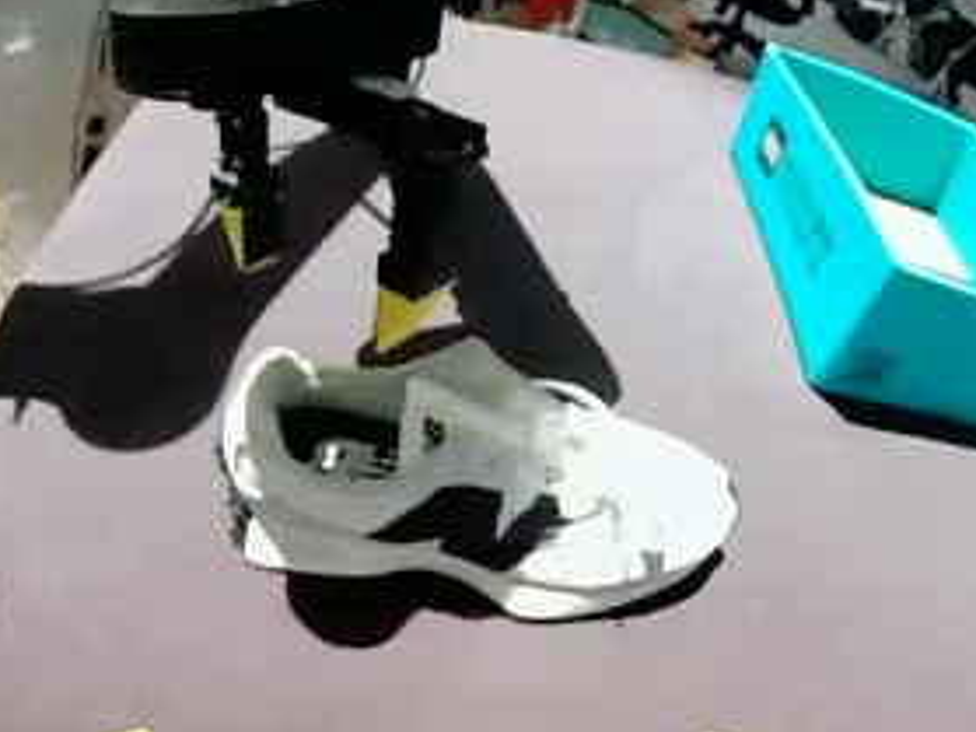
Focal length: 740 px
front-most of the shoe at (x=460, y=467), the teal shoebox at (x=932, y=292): The shoe.
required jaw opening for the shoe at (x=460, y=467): 117 millimetres.
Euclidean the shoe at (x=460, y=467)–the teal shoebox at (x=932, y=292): 375 millimetres.
